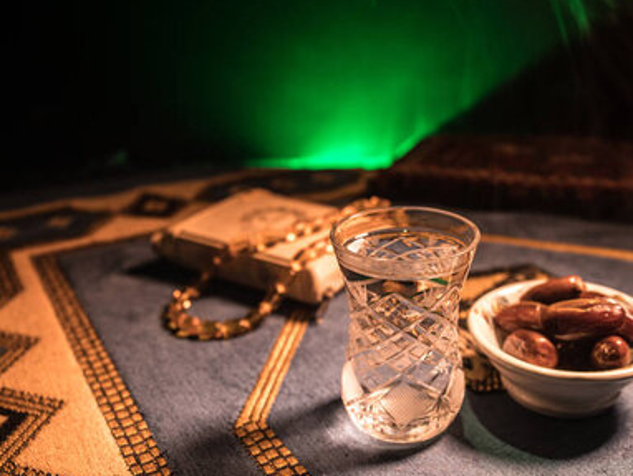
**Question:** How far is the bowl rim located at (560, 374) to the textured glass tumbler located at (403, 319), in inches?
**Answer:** 2.7 inches

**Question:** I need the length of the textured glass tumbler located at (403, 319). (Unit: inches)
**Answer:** 4.0 inches

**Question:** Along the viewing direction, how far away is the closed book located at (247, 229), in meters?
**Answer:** 0.447 meters

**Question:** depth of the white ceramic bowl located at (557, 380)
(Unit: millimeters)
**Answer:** 279 millimeters

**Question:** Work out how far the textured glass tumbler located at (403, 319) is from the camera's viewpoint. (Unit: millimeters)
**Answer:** 290 millimeters

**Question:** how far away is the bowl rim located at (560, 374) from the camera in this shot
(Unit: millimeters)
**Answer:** 277 millimeters

